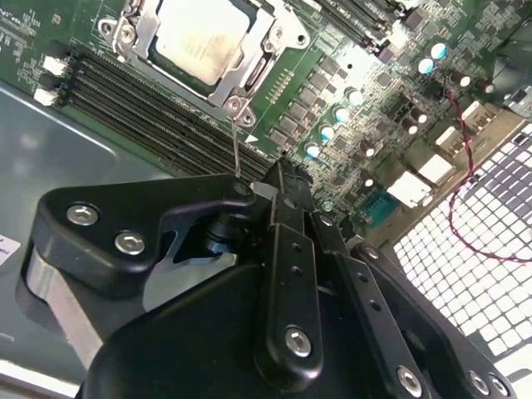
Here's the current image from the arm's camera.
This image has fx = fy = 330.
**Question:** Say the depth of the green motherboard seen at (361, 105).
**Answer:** That's 20.2 cm.

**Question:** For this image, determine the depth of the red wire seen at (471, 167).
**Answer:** I'd estimate 16.8 cm.

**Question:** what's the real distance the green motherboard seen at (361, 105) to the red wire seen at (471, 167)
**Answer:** About 7.1 cm apart.

